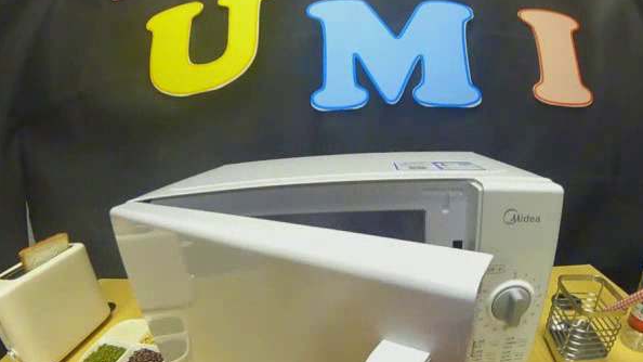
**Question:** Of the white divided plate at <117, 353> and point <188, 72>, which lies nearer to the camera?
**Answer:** white divided plate at <117, 353>

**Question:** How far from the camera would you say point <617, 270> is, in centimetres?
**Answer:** 58.7

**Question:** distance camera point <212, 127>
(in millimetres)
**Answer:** 737

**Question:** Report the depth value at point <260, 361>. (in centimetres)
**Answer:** 17.4

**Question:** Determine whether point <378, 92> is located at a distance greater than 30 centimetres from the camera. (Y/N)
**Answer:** Y

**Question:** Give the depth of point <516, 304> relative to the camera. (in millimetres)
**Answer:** 240

